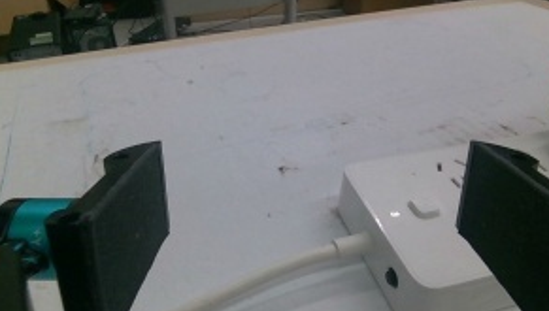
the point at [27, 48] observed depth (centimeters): 133
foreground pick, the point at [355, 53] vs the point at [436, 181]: point at [436, 181]
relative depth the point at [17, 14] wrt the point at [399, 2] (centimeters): -59
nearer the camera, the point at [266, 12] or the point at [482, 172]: point at [482, 172]
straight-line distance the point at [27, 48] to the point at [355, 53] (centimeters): 128
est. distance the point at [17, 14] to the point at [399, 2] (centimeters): 217
